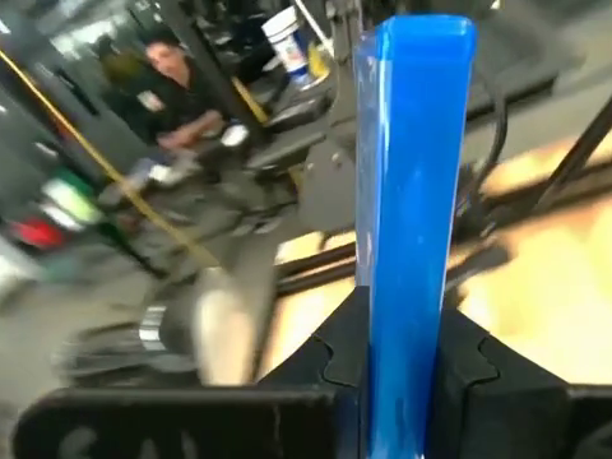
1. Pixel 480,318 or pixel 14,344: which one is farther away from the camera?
pixel 14,344
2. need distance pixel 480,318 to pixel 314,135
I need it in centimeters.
63.7 centimeters
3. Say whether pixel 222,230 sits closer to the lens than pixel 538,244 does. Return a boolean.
false
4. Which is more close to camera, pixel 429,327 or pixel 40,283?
pixel 429,327
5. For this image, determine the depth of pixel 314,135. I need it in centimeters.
103.9 centimeters
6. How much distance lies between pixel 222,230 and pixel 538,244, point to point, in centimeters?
295.6 centimeters
